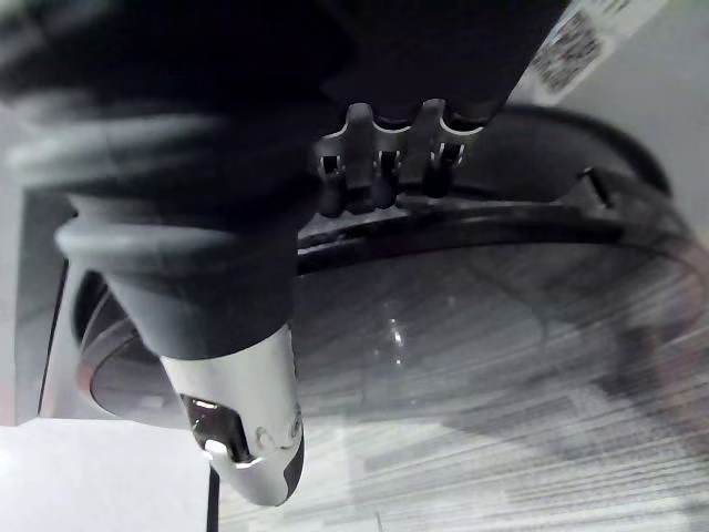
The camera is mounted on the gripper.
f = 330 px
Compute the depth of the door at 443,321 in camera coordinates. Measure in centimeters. It's 19.0 cm away.
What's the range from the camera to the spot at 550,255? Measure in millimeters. Approximately 139 mm.
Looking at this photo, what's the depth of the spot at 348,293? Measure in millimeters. It's roughly 151 mm from the lens.
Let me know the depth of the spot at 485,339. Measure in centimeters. Depth: 21.6 cm.
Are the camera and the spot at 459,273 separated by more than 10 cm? yes
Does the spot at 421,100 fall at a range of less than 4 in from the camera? yes
